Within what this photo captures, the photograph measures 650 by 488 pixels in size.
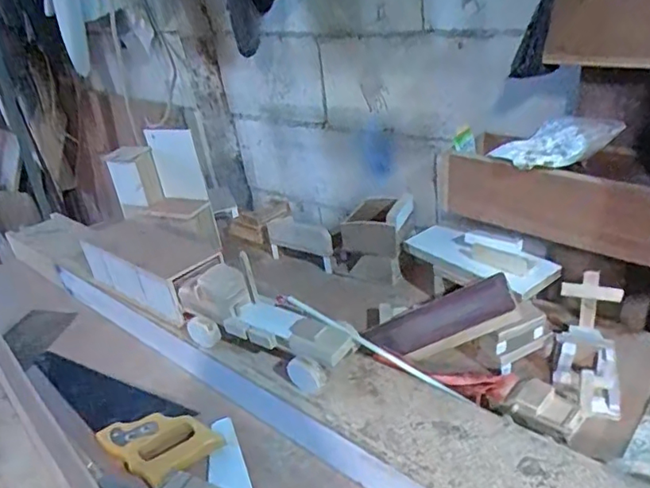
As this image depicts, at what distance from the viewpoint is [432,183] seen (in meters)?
1.144

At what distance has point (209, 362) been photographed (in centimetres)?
76.4

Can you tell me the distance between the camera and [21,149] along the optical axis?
8.459 feet

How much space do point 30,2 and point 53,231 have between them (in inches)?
37.16

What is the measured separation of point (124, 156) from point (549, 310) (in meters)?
0.875

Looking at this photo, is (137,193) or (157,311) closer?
(157,311)

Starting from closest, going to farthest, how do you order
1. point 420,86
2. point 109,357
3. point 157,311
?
point 157,311 < point 109,357 < point 420,86

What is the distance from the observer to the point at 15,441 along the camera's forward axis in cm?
73.2

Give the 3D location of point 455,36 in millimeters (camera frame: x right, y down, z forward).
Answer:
(237, -377, 987)

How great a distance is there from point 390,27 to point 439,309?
644mm

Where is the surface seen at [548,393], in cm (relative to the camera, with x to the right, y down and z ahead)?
(26.4, 17.6, 64.3)

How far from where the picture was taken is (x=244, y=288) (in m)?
0.727

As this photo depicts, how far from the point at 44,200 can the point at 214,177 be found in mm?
1373

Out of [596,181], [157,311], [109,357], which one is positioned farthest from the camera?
[109,357]

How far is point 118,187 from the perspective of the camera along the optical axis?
125.9 centimetres

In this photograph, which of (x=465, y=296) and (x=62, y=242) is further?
(x=62, y=242)

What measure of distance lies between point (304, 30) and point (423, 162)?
0.413m

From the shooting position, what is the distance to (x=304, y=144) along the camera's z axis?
4.480ft

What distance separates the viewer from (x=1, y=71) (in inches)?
89.98

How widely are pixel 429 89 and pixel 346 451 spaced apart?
0.731 metres

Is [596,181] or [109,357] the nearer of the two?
[596,181]

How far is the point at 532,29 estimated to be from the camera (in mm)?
711

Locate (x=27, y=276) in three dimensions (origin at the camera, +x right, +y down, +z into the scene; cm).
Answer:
(-69.7, 7.7, 127.6)
